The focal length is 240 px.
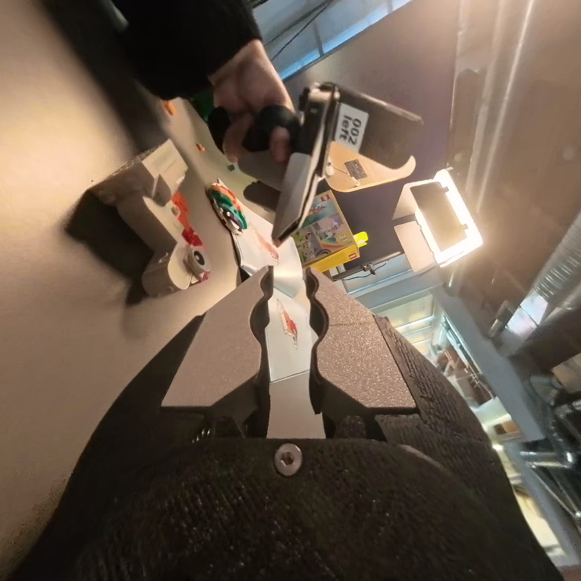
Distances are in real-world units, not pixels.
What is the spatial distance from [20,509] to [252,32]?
0.307 m

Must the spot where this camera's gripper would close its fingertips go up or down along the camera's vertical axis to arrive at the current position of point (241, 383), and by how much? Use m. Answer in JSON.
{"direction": "down", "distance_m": 0.040}

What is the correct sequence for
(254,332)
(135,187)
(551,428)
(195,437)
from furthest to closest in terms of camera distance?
1. (551,428)
2. (135,187)
3. (254,332)
4. (195,437)

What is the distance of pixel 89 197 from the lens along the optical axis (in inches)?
4.75

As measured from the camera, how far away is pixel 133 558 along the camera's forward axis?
0.039 meters

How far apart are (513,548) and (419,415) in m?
0.024

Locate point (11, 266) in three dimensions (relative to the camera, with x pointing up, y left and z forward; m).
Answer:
(0.008, 0.094, 0.082)

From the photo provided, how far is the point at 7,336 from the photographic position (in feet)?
0.244

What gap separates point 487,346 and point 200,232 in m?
5.583

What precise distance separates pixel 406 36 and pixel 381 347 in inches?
72.46

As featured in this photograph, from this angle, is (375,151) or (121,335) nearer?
(121,335)

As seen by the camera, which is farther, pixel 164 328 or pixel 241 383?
pixel 164 328

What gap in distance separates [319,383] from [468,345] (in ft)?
18.347

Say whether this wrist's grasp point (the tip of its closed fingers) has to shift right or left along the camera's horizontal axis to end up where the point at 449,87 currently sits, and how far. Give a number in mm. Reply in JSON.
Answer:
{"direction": "right", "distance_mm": 936}

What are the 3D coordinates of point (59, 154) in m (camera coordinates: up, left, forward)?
(0.064, 0.108, 0.115)

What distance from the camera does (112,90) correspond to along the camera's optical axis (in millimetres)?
172

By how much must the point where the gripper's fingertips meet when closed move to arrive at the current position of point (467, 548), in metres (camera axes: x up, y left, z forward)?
(-0.055, -0.029, -0.114)

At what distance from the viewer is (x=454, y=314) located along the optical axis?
190.65 inches

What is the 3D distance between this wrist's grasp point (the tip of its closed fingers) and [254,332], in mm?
68

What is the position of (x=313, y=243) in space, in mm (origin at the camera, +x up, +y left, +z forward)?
(102, -50, 533)

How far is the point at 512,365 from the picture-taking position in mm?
4081

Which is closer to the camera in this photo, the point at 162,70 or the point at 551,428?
the point at 162,70

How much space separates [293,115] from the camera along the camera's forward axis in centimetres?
19.3

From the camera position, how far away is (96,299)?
105mm

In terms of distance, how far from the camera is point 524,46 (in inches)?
75.50

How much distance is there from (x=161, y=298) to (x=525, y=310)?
4.209 metres

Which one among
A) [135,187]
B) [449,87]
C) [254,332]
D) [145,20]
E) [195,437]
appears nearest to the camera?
[195,437]
